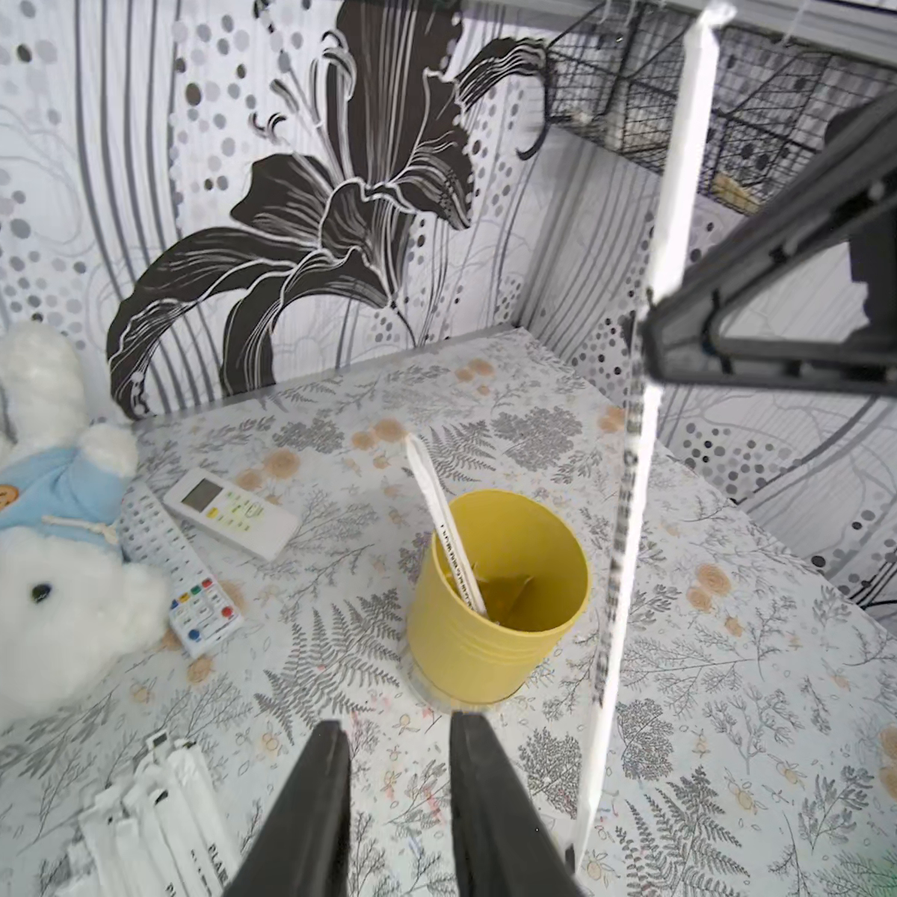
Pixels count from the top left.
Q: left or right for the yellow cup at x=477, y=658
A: right
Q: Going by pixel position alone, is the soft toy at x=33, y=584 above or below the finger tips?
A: above
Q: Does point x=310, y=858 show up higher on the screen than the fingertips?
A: no
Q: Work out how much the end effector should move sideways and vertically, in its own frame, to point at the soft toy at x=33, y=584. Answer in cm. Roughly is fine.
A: left 24, down 14
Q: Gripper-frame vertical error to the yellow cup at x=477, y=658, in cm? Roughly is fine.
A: down 19
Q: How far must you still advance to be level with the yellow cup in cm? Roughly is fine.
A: 19
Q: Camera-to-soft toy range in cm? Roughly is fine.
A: 34
